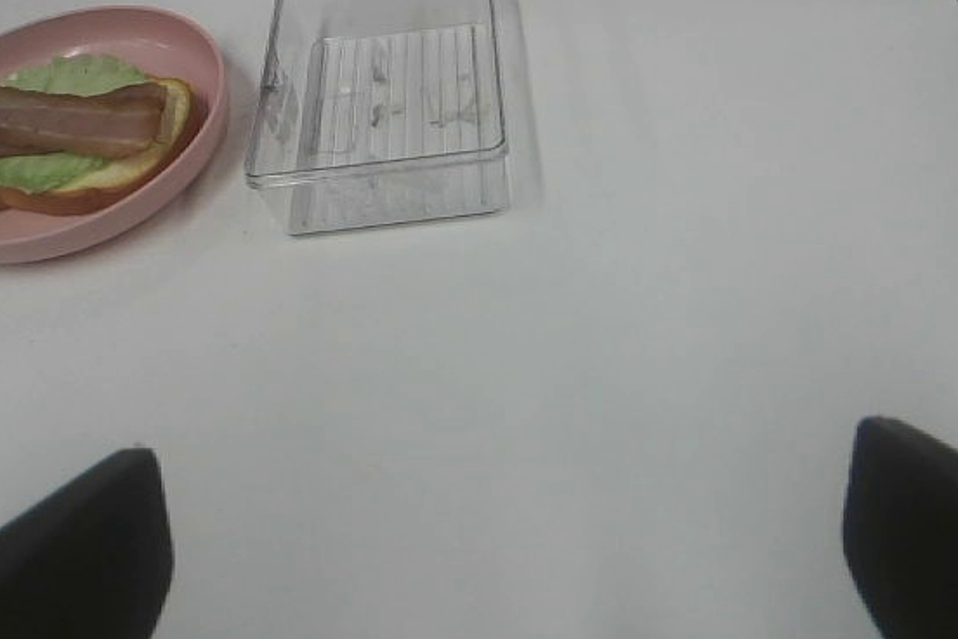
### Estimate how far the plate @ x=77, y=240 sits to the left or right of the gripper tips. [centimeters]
Close to 20.8 cm to the left.

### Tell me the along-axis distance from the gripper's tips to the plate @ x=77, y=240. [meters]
0.332 m forward.

